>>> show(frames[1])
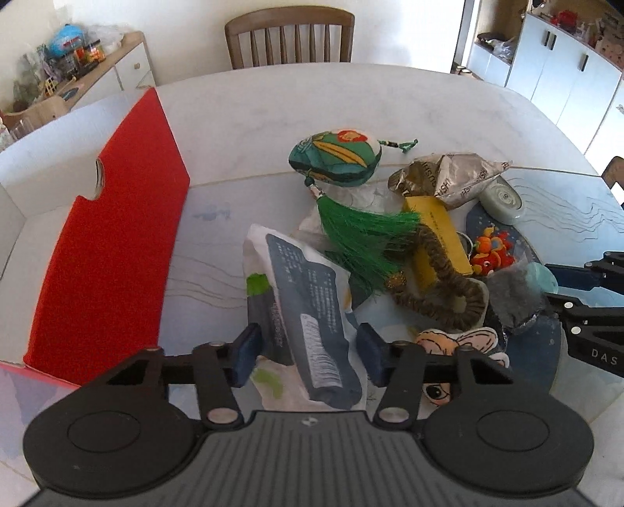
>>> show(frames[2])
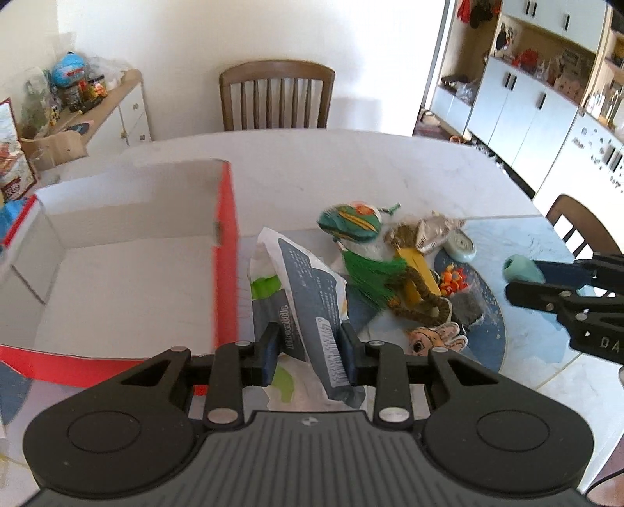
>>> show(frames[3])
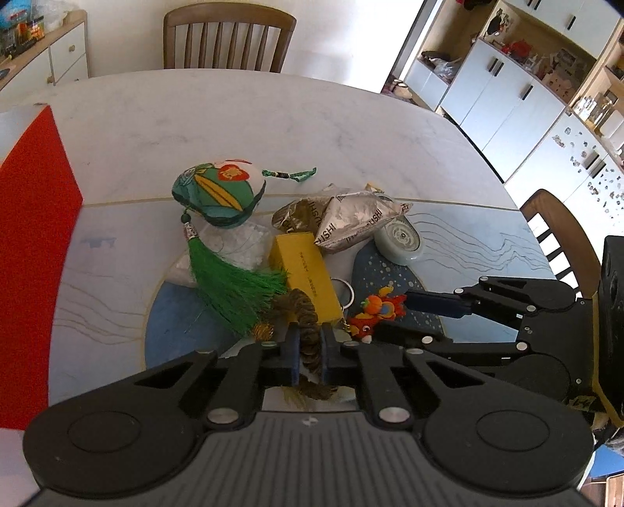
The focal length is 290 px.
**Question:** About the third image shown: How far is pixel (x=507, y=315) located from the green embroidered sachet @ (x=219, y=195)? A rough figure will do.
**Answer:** Approximately 0.21 meters

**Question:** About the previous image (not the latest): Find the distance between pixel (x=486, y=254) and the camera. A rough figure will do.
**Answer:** Approximately 0.39 meters

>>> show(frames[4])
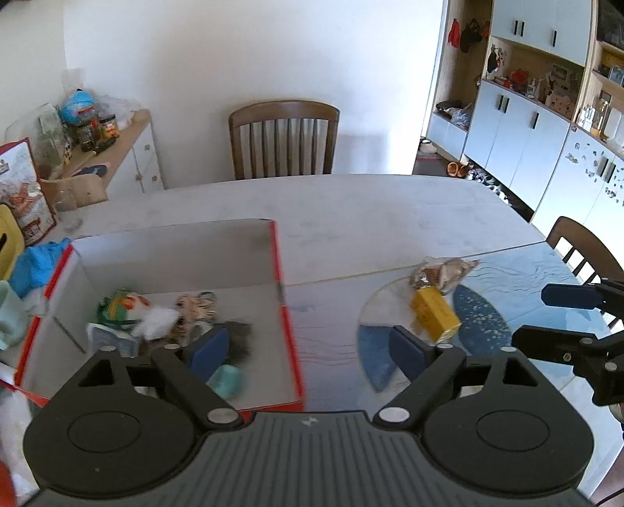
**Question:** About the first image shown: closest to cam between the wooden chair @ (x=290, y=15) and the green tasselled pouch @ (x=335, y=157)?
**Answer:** The green tasselled pouch

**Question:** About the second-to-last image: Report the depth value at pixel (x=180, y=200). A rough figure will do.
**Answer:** Approximately 0.20 meters

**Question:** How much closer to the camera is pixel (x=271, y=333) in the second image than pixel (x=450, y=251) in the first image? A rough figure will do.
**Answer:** 0.06 meters

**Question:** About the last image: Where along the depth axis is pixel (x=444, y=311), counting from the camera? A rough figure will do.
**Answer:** Approximately 0.34 meters

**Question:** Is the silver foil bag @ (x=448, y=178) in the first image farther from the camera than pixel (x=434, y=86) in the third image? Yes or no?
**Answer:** No

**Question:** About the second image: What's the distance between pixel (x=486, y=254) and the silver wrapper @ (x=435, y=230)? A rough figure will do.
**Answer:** Approximately 0.13 meters

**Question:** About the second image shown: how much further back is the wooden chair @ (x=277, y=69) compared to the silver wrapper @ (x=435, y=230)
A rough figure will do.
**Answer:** Approximately 0.60 meters

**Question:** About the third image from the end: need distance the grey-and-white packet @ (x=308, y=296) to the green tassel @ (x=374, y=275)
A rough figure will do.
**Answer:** Approximately 0.20 meters

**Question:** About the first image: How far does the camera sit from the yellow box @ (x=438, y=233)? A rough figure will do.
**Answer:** Approximately 0.19 meters

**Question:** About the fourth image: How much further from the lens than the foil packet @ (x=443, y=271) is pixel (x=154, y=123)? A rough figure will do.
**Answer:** Approximately 0.62 meters

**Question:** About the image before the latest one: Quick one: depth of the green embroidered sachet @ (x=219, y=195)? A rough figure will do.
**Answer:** Approximately 0.18 meters

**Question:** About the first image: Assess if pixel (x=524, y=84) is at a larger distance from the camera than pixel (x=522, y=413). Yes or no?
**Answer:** Yes

